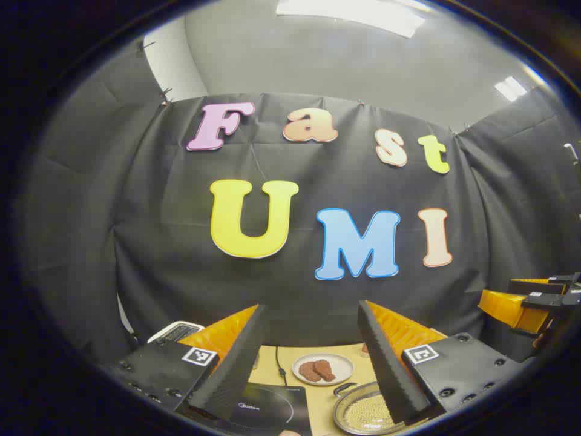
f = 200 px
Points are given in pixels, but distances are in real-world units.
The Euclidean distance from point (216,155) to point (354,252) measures 71.2 cm.
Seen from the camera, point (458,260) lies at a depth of 64.9 cm.
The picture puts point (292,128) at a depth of 77.7 cm.
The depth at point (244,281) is 67.2 cm.
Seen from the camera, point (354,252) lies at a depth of 67.5 cm.
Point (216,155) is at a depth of 73.5 cm.
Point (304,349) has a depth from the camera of 60.8 cm.
